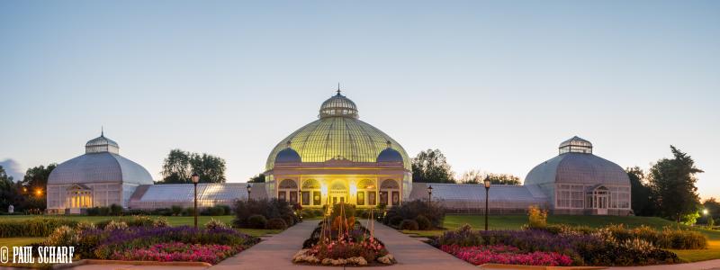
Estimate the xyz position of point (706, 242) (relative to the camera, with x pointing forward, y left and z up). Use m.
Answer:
(35.47, -16.00, -4.97)

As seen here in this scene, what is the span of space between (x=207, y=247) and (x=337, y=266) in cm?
577

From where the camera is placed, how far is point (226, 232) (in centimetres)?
3175

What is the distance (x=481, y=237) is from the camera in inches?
1223

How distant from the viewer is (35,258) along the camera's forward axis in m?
24.7

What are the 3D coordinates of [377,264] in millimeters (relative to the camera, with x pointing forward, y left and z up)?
(24656, -564, -4152)

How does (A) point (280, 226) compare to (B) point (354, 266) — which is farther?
(A) point (280, 226)

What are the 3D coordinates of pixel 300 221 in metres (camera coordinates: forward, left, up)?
(66.44, 5.18, -7.52)

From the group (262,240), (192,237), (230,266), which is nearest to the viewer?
(230,266)

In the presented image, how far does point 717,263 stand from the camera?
27125 millimetres

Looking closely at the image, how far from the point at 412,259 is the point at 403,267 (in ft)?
9.23

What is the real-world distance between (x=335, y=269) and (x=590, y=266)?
8.41 metres

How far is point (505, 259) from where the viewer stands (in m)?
25.4

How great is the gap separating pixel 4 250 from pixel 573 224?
56.0 metres

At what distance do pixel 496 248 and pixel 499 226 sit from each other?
37069 millimetres

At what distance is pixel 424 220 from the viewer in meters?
50.5

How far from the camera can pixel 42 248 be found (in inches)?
1019

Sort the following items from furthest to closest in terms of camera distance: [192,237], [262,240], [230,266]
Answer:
[262,240]
[192,237]
[230,266]

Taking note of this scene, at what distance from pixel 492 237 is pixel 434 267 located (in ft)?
24.3

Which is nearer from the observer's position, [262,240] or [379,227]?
[262,240]

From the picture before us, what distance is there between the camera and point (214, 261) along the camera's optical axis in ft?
80.5

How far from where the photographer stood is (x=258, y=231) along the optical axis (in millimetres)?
45875

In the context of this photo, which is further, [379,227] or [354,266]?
[379,227]
